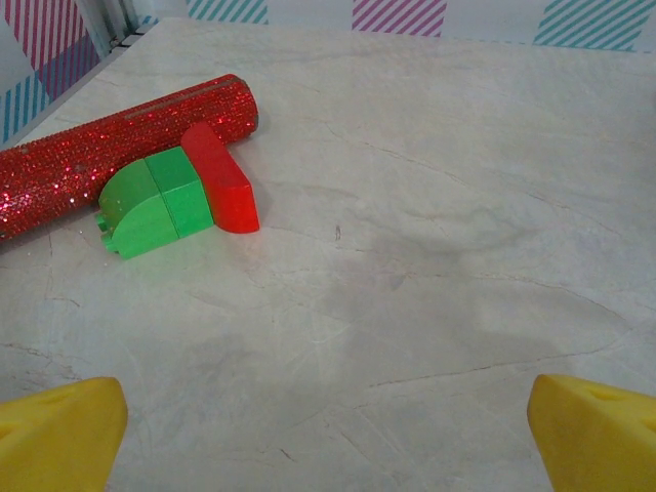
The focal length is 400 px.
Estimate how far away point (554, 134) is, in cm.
26.9
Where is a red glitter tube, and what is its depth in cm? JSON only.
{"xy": [53, 174], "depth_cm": 19.1}
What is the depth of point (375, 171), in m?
0.24
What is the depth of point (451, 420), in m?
0.15
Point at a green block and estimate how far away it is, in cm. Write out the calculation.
Location: (176, 178)
Edges: (164, 151), (199, 230)
Span in pixels = √((199 - 164)² + (230 - 151)²) = 86 px
True span ≈ 4.3 cm
Distance = focal length · true span / span in pixels = 400 · 4.3 / 86 = 20.0 cm
